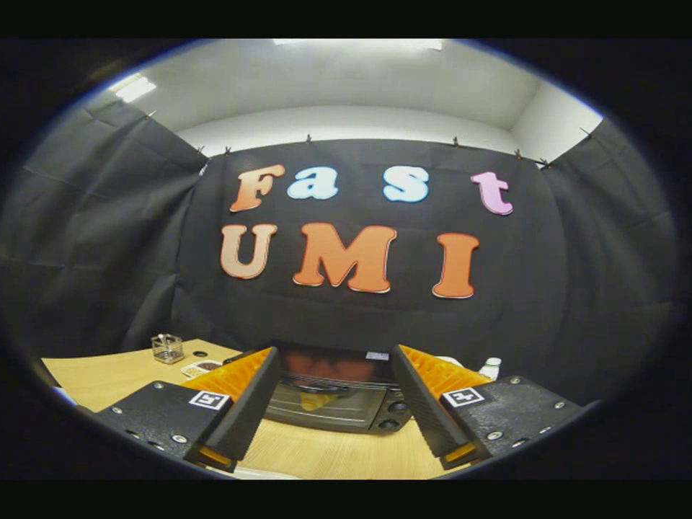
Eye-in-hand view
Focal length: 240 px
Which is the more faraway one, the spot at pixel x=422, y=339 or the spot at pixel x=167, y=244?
spot at pixel x=167, y=244

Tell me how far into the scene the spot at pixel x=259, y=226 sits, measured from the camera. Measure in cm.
103.5

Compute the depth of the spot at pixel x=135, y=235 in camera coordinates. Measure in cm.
78.3

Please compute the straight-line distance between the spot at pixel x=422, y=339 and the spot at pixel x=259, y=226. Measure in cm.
90.0

